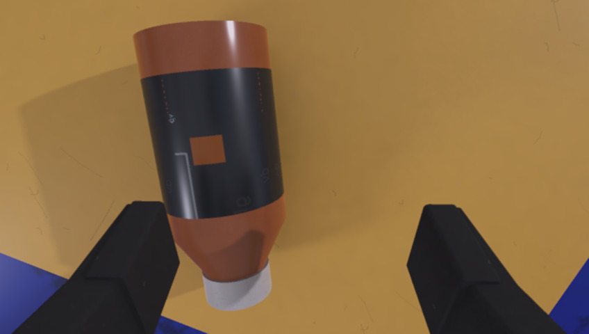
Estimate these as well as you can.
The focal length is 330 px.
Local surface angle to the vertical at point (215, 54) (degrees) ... 69°
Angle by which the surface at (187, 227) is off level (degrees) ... 26°
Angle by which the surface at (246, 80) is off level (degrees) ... 42°
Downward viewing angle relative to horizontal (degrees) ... 78°
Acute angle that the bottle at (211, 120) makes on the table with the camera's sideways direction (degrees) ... 85°
